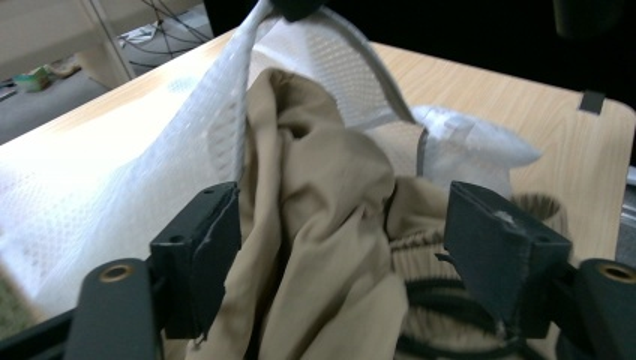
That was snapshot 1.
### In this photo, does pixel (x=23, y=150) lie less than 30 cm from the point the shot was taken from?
Nope

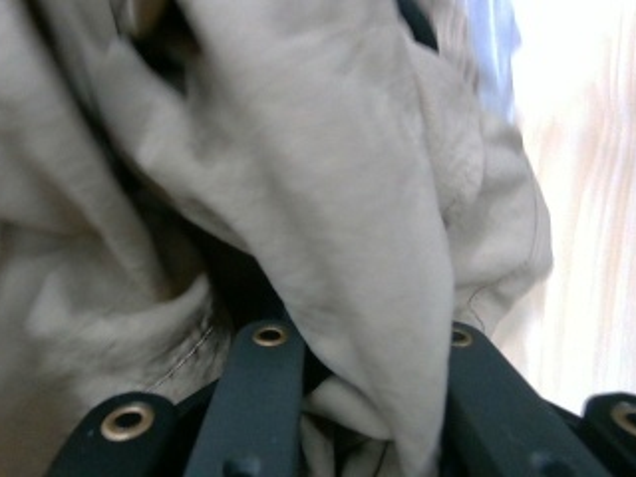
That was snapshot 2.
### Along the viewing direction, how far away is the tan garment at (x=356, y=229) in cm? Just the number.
6.5

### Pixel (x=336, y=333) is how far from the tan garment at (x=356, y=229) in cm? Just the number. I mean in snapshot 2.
1.8

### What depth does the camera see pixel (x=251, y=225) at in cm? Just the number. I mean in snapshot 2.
7.4

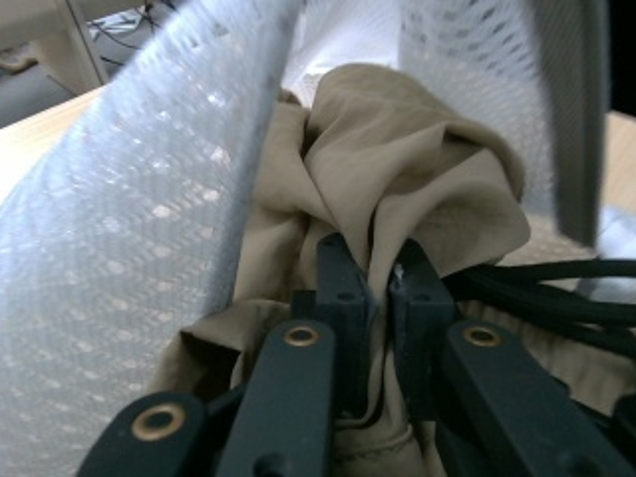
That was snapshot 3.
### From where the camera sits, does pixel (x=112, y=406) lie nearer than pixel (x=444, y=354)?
Nope

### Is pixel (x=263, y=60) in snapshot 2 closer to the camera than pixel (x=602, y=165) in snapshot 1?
Yep

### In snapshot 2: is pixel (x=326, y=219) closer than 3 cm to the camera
Nope

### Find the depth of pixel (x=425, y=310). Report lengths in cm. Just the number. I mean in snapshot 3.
7.4

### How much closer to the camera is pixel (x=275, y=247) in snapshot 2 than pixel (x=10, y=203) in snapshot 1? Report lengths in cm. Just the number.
24.5

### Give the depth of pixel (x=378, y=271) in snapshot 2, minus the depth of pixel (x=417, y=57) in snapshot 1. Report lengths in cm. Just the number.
-40.7

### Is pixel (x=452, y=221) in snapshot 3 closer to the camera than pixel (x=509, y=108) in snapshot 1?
Yep

